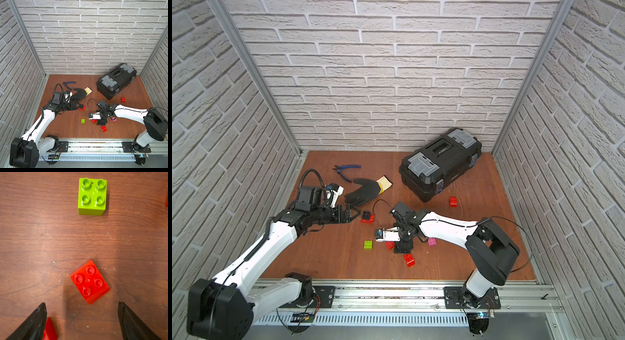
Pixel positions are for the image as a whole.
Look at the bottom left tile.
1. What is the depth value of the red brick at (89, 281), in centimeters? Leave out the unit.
10.9
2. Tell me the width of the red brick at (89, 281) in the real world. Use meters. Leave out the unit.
0.031
